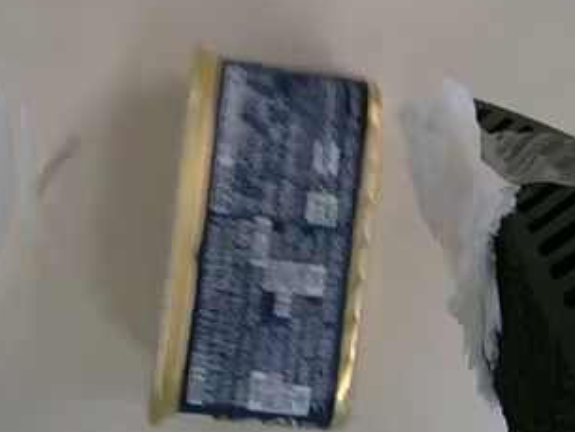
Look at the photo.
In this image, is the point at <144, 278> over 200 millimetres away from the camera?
yep

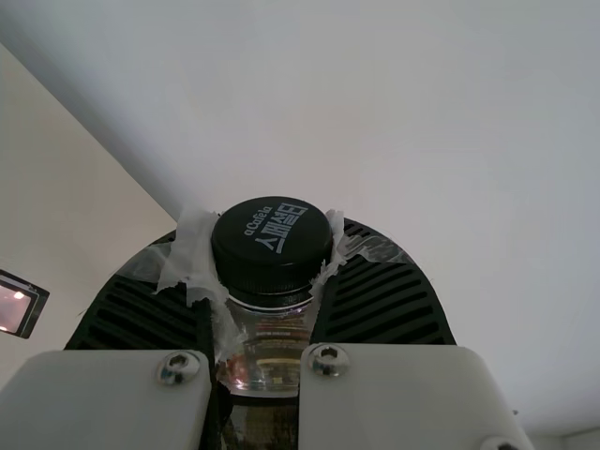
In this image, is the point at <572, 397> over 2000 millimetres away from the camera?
nope

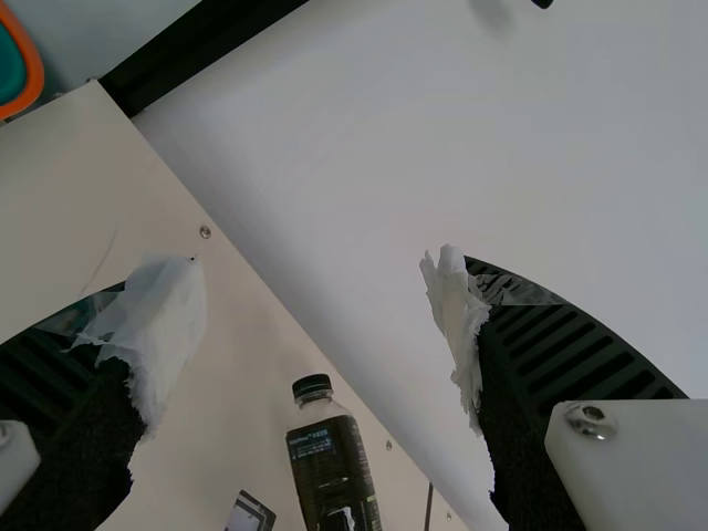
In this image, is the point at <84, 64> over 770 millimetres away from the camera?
nope

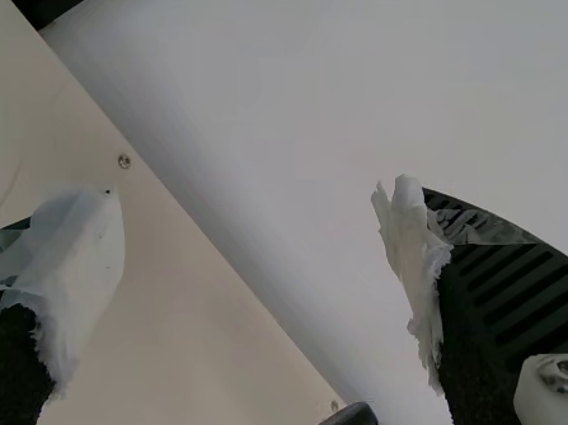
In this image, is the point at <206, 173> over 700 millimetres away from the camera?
nope

